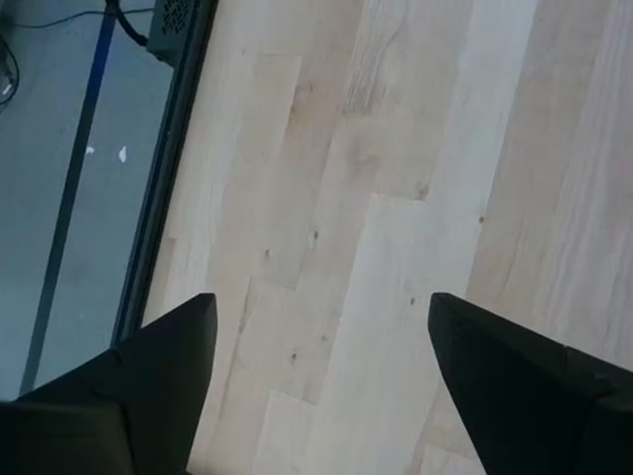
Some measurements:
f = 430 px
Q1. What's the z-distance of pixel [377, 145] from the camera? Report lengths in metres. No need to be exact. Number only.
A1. 0.38

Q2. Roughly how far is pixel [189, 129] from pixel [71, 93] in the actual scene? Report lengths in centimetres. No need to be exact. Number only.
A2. 155

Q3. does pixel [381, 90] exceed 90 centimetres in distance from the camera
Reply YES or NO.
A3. NO

